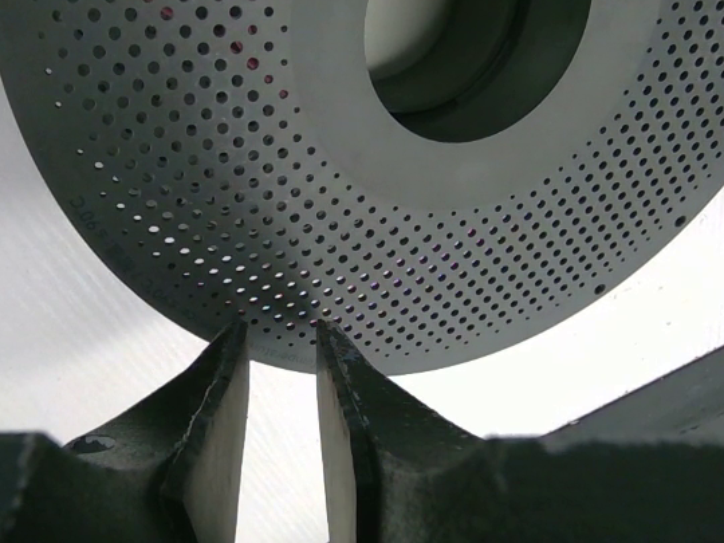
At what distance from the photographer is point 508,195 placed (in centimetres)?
16.3

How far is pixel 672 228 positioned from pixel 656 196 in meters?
0.016

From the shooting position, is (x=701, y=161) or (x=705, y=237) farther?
(x=705, y=237)

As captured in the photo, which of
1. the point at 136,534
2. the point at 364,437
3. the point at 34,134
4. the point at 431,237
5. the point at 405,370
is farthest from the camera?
the point at 405,370

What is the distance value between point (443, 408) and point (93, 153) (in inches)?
9.07

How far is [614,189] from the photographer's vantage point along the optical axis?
17.4 cm

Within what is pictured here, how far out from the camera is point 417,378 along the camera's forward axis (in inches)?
11.20

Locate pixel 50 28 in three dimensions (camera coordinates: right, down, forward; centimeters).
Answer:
(-6.1, -4.8, 10.4)

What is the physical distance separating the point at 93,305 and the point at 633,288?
10.17 inches

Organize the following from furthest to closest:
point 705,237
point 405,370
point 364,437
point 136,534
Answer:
point 705,237 > point 405,370 > point 364,437 > point 136,534

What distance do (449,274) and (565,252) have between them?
0.038 meters

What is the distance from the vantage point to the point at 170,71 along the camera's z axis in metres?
0.116

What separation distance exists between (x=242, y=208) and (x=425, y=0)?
104 mm

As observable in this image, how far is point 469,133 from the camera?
0.154m

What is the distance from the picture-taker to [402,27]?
0.630ft

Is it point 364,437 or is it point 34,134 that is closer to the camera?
point 364,437

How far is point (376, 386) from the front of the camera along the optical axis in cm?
9.4

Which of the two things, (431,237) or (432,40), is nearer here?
(431,237)

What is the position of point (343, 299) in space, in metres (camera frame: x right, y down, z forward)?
(-0.006, 0.009, 0.163)

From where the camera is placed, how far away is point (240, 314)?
155mm

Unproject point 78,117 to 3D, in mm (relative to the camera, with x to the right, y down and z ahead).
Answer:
(-61, -33, 114)

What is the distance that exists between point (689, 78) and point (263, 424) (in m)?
0.210

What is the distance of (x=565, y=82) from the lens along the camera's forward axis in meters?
0.151
